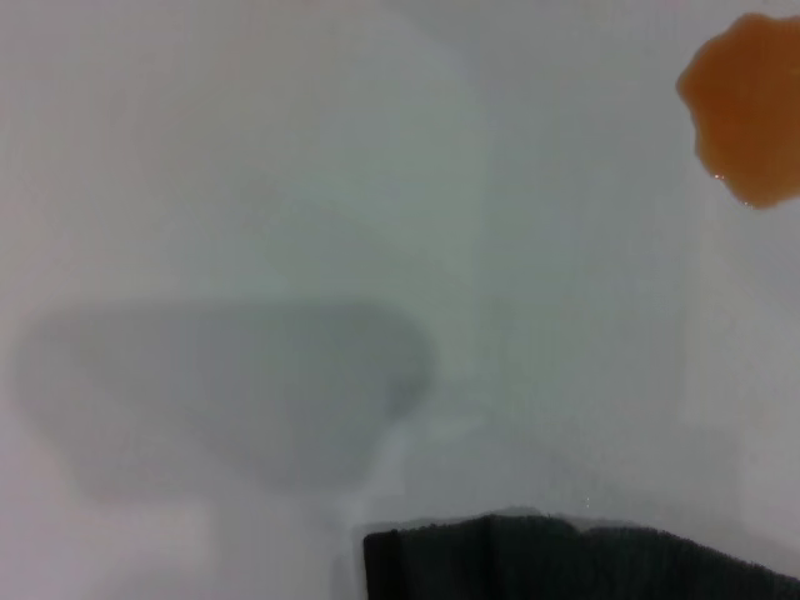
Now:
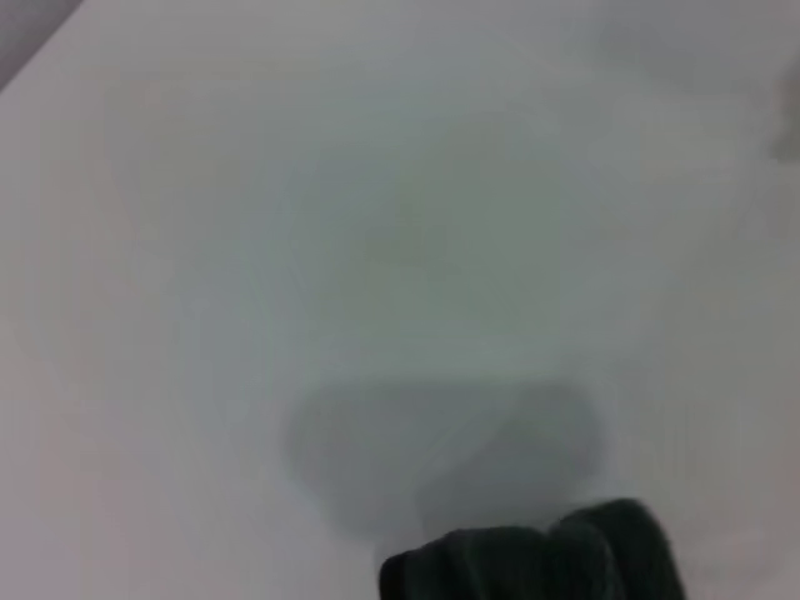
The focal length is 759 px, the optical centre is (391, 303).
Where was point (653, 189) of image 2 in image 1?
out of view
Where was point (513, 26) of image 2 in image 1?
out of view
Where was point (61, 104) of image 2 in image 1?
out of view
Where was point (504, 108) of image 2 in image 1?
out of view
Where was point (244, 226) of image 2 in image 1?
out of view
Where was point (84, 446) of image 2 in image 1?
out of view
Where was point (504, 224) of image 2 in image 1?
out of view
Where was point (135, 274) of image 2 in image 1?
out of view
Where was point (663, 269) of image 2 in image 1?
out of view
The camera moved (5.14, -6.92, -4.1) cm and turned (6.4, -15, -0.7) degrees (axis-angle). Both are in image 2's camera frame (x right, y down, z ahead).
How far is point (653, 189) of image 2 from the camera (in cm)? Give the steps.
Match in image 1: out of view, so can't triangulate
Estimated depth ≈ 28.1 cm
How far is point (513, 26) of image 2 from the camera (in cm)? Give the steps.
Match in image 1: out of view, so can't triangulate
Estimated depth ≈ 31.6 cm
